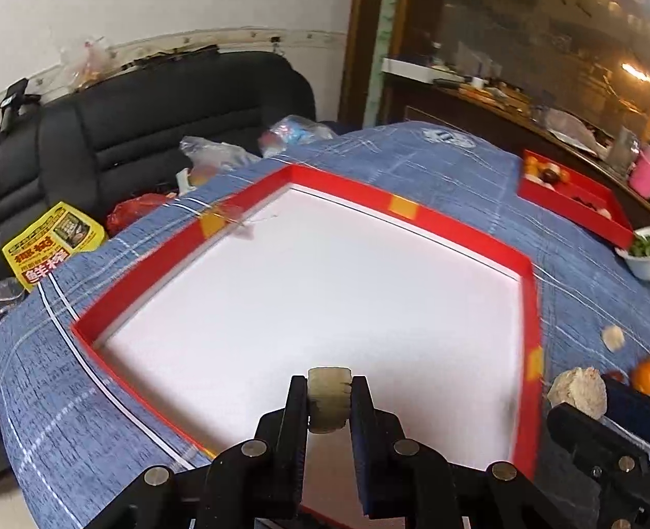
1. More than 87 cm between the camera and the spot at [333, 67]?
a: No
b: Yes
b
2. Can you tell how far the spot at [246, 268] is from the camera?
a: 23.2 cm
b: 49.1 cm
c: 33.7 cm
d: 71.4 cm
a
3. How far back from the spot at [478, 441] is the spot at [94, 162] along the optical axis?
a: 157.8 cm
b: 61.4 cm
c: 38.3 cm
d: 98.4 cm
b
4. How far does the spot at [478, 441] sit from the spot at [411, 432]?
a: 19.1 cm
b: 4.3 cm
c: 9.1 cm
b
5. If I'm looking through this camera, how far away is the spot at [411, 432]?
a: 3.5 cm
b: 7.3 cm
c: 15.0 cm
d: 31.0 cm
c
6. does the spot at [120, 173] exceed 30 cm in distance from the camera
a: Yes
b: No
a
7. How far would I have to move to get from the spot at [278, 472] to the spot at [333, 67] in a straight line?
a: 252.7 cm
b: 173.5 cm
b
